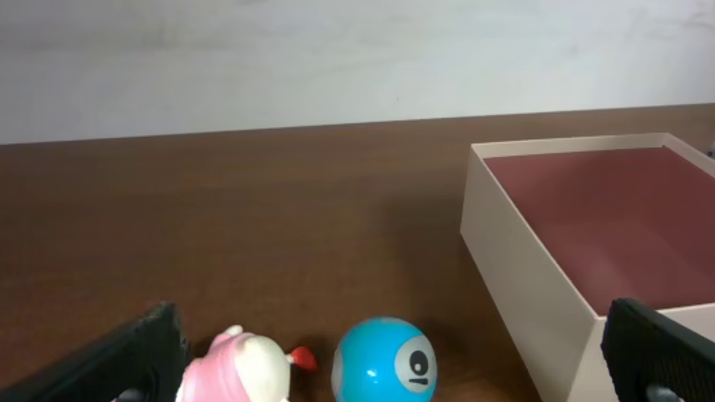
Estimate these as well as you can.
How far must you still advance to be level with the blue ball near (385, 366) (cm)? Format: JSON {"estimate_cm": 9}
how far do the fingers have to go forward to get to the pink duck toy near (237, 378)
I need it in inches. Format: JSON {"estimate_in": 3}
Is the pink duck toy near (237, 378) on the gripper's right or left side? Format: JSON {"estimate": "left"}
